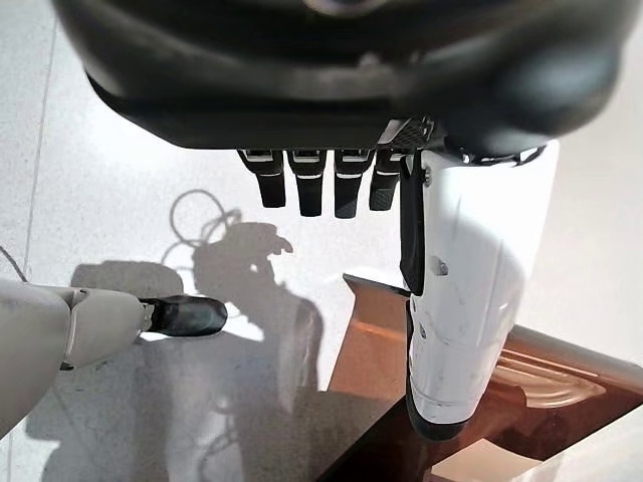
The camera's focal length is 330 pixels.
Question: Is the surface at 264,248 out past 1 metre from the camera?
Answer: no

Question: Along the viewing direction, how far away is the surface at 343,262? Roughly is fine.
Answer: 0.61 metres

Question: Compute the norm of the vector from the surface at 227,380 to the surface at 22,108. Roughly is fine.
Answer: 0.53 metres

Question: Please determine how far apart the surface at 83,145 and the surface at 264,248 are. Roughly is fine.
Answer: 0.33 metres

